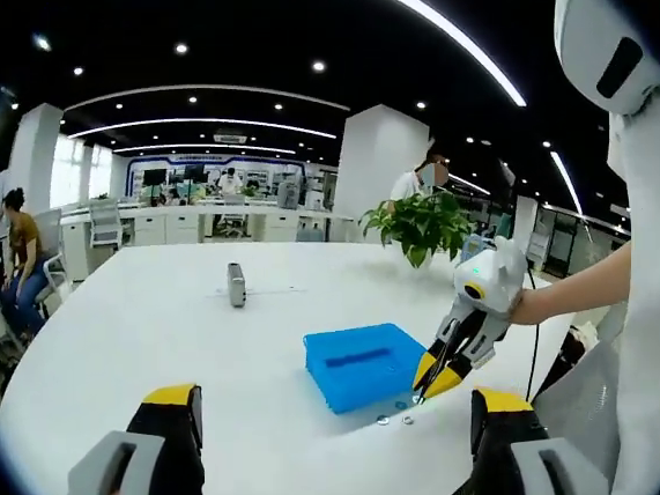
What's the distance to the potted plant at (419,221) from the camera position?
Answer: The range from the camera to the potted plant at (419,221) is 29.1 inches.
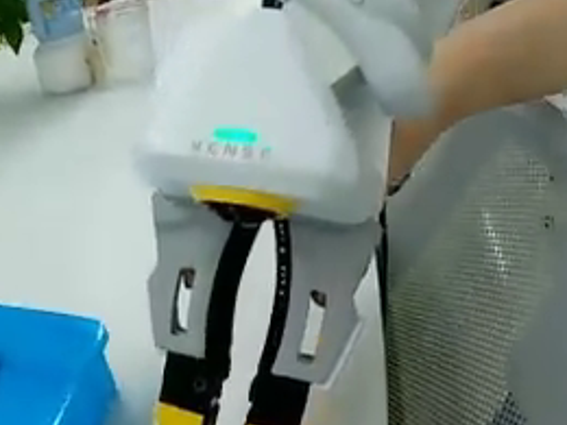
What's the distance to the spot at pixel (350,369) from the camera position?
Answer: The range from the camera to the spot at pixel (350,369) is 10.4 inches.
